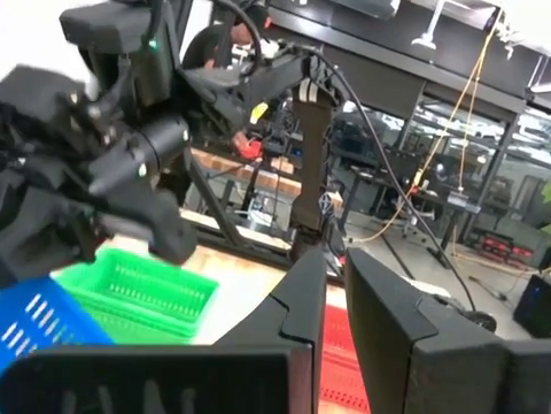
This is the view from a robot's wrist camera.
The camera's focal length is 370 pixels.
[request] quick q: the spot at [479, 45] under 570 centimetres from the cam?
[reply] Yep.
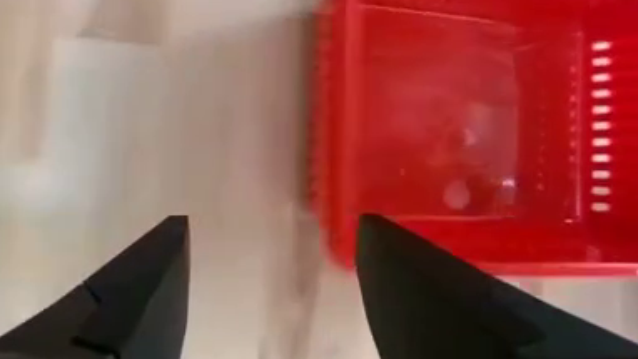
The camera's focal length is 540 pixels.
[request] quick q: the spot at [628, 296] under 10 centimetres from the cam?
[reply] Nope.
